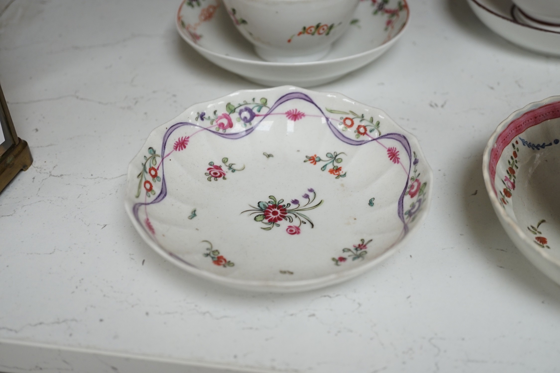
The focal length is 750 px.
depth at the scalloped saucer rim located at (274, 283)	0.327 meters.
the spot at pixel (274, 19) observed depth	0.435 meters.
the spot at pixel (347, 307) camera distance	0.356 meters.
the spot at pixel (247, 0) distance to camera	0.430 meters.
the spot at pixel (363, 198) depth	0.394 meters.
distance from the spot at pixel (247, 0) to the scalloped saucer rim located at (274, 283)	0.181 meters.
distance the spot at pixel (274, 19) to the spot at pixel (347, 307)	0.176 meters.
